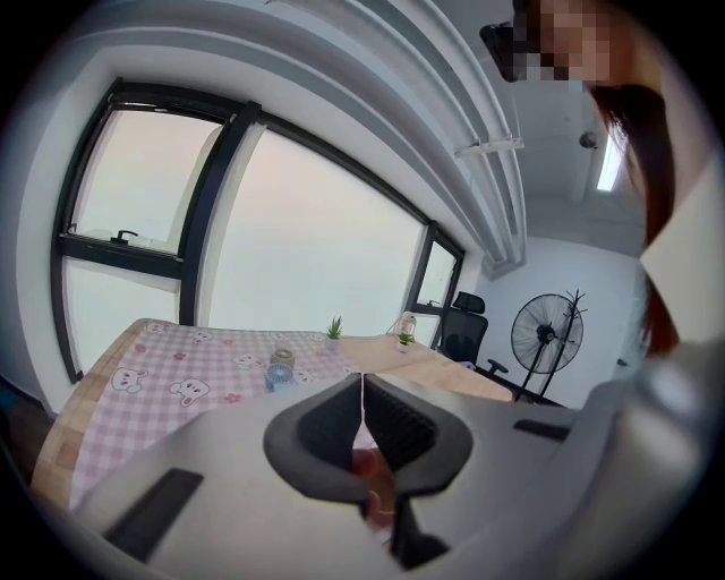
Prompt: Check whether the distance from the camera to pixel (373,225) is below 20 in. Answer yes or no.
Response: no

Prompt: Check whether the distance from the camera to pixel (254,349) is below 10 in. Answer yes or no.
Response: no

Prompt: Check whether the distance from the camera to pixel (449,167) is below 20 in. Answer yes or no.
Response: no

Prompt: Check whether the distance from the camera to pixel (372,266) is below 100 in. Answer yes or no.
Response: yes

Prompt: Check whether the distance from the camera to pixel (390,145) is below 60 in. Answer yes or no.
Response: yes

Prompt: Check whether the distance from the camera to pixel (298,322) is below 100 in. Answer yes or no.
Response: yes

